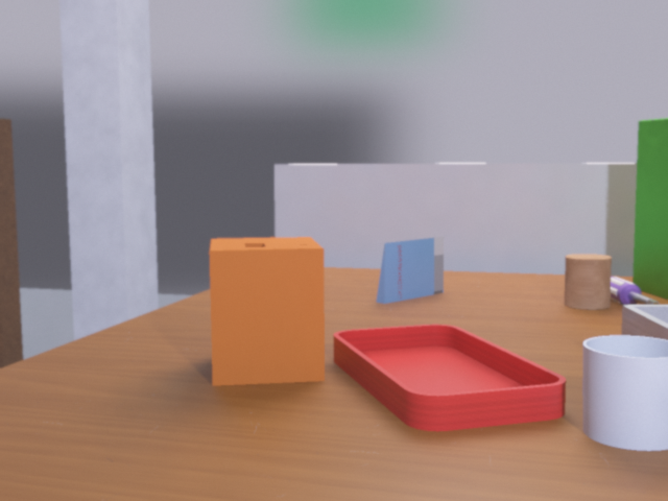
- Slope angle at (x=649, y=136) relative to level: 90 degrees
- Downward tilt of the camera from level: 7 degrees
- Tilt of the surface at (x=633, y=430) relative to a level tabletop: 88 degrees
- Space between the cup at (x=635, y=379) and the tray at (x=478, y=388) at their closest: 1.4 cm
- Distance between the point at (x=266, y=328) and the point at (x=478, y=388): 12.4 cm
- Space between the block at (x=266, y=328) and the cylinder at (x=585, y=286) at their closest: 26.8 cm
